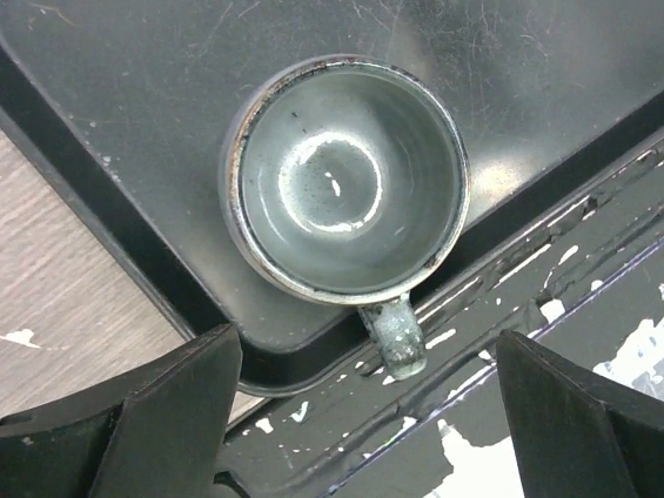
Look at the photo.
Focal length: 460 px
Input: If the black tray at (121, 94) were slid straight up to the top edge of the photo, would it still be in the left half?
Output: Yes
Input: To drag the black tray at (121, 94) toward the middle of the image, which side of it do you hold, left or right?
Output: Right
